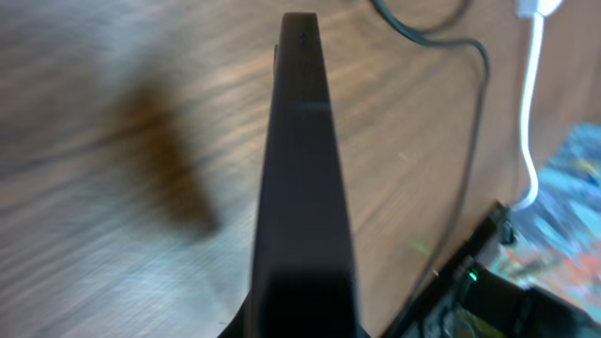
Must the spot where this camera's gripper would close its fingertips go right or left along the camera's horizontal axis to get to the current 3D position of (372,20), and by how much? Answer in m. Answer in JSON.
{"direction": "right", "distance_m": 0.051}

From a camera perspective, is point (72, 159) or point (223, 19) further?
point (223, 19)

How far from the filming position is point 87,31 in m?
0.123

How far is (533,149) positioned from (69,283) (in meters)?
0.655

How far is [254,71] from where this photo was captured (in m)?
0.171

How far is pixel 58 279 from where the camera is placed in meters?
0.142

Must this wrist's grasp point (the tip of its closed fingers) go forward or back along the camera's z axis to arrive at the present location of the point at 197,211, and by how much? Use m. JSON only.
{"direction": "forward", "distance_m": 0.080}

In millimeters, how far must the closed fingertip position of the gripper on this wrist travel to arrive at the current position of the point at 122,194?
104

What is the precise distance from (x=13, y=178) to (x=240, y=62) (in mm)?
113

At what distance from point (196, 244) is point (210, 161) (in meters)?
0.052

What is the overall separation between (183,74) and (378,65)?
14.6 cm

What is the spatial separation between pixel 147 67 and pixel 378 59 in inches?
6.34

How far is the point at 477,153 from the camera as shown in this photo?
38.8cm

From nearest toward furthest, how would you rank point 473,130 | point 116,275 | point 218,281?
point 116,275 → point 218,281 → point 473,130

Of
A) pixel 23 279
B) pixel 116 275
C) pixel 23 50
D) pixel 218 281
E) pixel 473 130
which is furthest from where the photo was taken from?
pixel 473 130

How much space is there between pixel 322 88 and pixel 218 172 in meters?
0.114

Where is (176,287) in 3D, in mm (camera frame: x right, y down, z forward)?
(-36, 34, 88)

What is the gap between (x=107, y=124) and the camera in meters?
0.136

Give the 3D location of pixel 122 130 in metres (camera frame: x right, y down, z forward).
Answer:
(-0.083, -0.018, 0.140)

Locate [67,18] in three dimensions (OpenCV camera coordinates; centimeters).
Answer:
(-9.1, -5.9, 11.8)

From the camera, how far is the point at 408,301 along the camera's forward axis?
0.395 metres

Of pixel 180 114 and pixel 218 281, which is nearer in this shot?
pixel 180 114

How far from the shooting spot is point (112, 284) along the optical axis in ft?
0.519

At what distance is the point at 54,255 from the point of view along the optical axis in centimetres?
13.9

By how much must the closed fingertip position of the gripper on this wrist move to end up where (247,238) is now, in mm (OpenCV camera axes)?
(-35, 12, 108)

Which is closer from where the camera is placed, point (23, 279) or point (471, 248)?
point (23, 279)

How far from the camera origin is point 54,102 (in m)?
0.123
